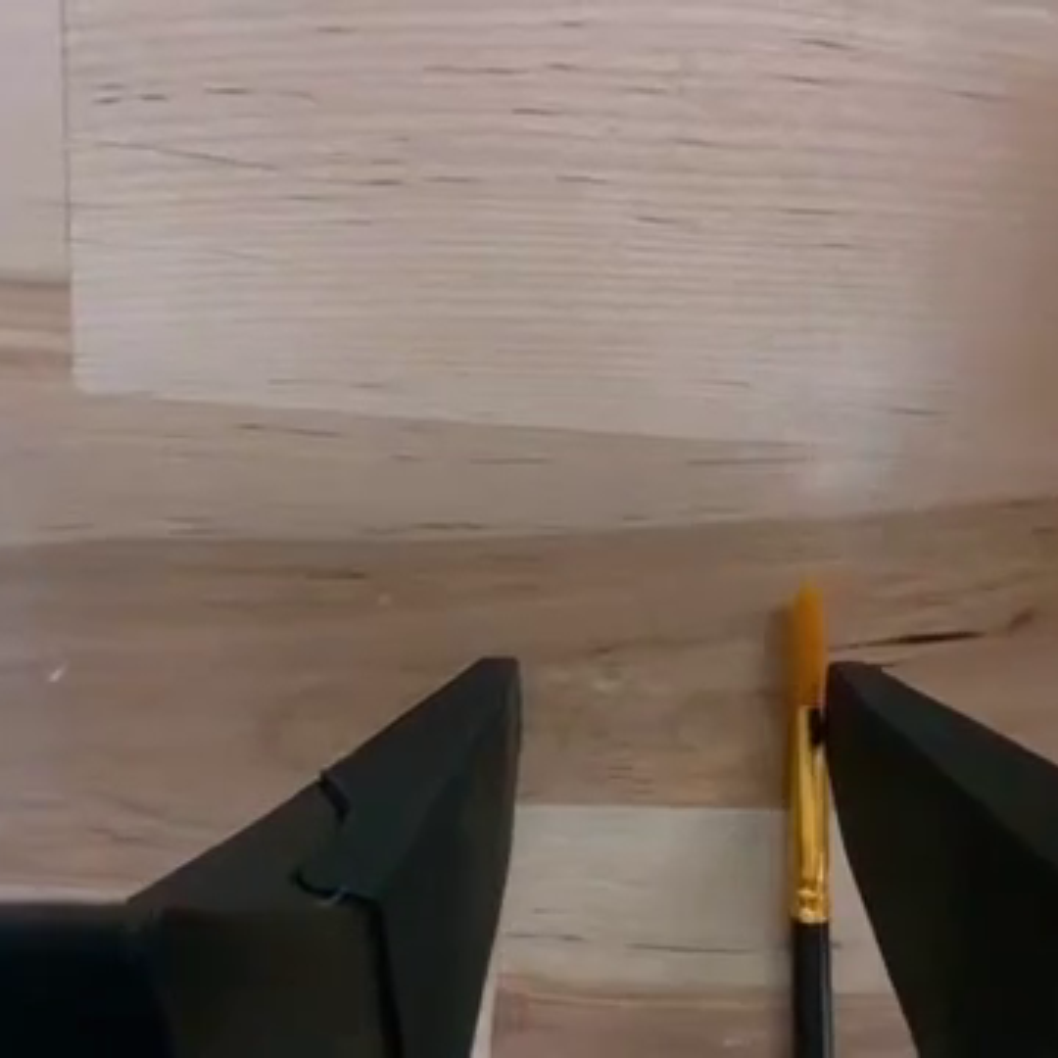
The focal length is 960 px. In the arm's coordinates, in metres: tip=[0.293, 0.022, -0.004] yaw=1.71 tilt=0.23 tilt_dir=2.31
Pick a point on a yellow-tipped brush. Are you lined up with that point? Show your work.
Yellow-tipped brush: at (803, 768)
Where the gripper would land: (665, 697)
Gap right in the picture ≈ 0.017 m
Gap up in the picture ≈ -0.009 m
Picture right, in the arm's axes = (cos(yaw), sin(yaw)) = (cos(1.71), sin(1.71)) = (-0.139, 0.990)
Picture up, in the arm's axes = (-sin(yaw), cos(yaw)) = (-0.990, -0.139)
Move = gap right × picture right + gap up × picture up = 0.017 × (-0.139, 0.990) + (-0.009) × (-0.990, -0.139) = (0.007, 0.018) m
New position = tip + move = (0.293, 0.022) + (0.007, 0.018) = (0.300, 0.040) m
Distance to move = √(0.007² + 0.018²) = 0.019 m
Lined up (within 0.02 m)? 0.019 < 0.02, so yes
